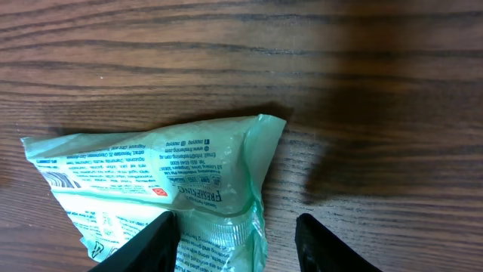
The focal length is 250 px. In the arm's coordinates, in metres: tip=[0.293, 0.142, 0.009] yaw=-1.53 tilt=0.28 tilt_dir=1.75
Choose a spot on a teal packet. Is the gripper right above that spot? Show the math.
Teal packet: at (186, 169)
Where the gripper would land: (238, 224)
Error right in the image ≈ -0.020 m
Error up in the image ≈ 0.022 m
Image right, in the arm's axes = (cos(yaw), sin(yaw)) = (cos(-1.53), sin(-1.53)) = (0.041, -0.999)
Image up, in the arm's axes = (-sin(yaw), cos(yaw)) = (0.999, 0.041)
Move = error right × image right + error up × image up = -0.020 × (0.041, -0.999) + 0.022 × (0.999, 0.041) = (0.021, 0.021) m
New position = tip + move = (0.293, 0.142) + (0.021, 0.021) = (0.314, 0.163) m
Length of the move = √(0.021² + 0.021²) = 0.030 m
Lined up (within 0.02 m)? 0.030 ≥ 0.02, so no
